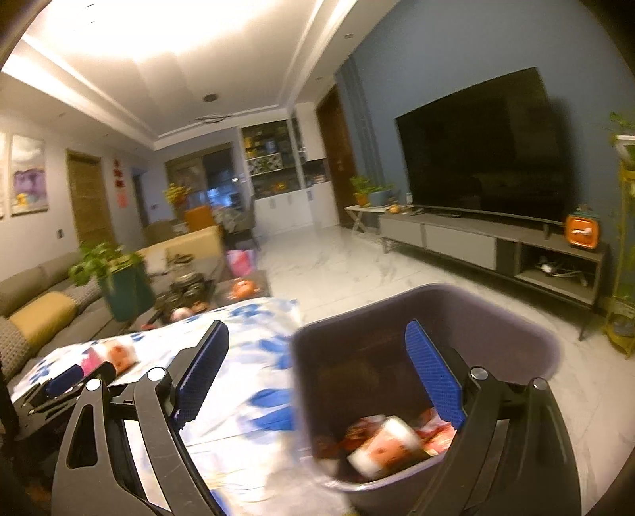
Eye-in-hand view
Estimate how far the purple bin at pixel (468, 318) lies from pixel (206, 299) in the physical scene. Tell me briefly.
About 3.0 ft, straight-line.

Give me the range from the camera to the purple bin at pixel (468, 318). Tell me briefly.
It's 0.9 ft away.

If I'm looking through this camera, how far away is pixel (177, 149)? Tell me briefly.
About 13.5 ft from the camera.

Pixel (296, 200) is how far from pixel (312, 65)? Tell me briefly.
It's about 9.1 ft.

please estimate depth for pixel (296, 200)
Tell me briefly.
Its depth is about 16.0 ft.

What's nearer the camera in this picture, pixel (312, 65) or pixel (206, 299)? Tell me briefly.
The nearer one is pixel (206, 299).

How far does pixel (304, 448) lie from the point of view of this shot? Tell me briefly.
0.4 ft, roughly.

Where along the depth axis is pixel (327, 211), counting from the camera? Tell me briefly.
I'd estimate 15.0 ft.

